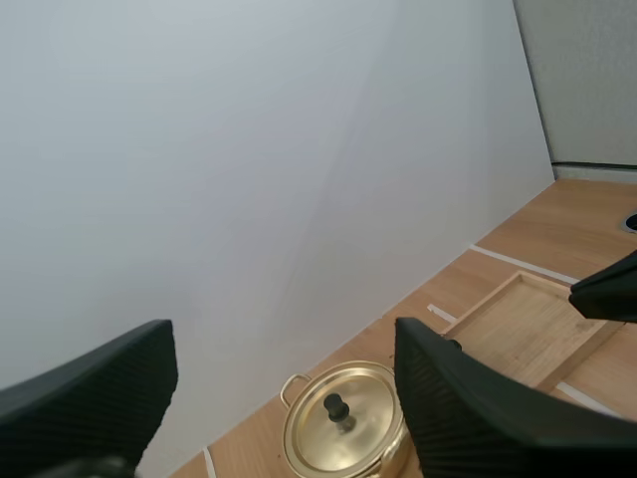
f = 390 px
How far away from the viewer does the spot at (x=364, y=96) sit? 59.4 cm
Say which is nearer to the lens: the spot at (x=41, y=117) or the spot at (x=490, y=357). the spot at (x=41, y=117)
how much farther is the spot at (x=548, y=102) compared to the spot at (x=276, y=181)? 17.8 cm
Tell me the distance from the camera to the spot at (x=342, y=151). 60.0 cm
